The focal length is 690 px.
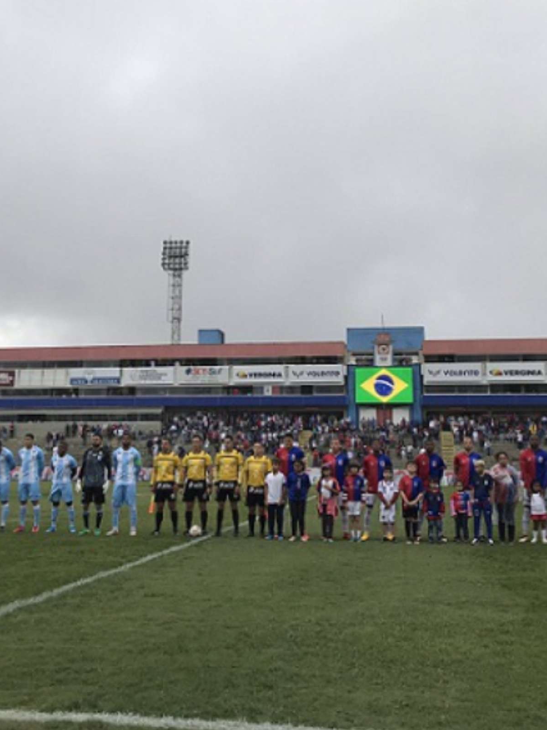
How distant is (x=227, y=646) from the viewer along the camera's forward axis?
224 inches

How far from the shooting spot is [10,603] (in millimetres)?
7277

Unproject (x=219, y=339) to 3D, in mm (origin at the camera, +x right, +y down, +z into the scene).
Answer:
(-5389, -2481, 68128)

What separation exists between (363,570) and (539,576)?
2327 mm

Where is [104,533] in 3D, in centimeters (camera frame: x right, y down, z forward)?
(-344, 342, 1403)

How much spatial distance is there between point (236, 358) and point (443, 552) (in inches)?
1997

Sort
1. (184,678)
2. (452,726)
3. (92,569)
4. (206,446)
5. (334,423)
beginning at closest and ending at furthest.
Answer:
(452,726) < (184,678) < (92,569) < (206,446) < (334,423)

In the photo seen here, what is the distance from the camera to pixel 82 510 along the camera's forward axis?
20797mm

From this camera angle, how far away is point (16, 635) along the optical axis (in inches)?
237

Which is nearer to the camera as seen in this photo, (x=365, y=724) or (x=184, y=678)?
(x=365, y=724)

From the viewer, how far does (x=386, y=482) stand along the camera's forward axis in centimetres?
1365

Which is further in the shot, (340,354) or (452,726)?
(340,354)

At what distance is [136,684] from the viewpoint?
479 cm

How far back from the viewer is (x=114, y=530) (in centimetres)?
1369

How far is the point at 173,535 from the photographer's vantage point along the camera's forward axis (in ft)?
44.0

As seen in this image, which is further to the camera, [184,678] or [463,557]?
[463,557]

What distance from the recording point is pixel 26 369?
63476 mm

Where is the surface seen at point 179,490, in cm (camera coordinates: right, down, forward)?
(-194, 259, 1420)

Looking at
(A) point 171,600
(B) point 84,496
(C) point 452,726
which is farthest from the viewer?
(B) point 84,496

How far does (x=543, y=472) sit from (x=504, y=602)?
6.54 meters

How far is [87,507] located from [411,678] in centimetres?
1033

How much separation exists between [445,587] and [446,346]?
52.0 metres

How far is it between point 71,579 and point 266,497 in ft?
17.4
